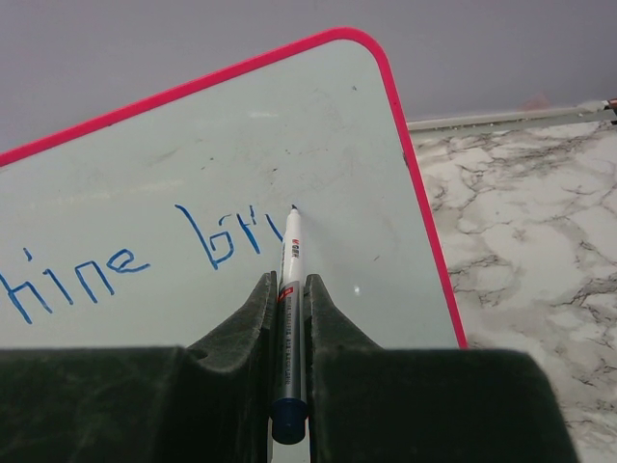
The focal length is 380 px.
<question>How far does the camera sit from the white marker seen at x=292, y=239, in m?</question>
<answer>approx. 0.169m</answer>
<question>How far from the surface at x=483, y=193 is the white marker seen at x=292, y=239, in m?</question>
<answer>approx. 0.327m</answer>
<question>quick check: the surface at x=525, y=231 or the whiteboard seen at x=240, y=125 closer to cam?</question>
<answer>the whiteboard seen at x=240, y=125</answer>
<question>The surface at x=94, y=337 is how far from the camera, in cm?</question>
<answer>approx. 21.0cm</answer>
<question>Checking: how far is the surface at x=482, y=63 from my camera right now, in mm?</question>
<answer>approx. 449mm</answer>
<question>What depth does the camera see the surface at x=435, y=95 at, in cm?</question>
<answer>approx. 48.8cm</answer>
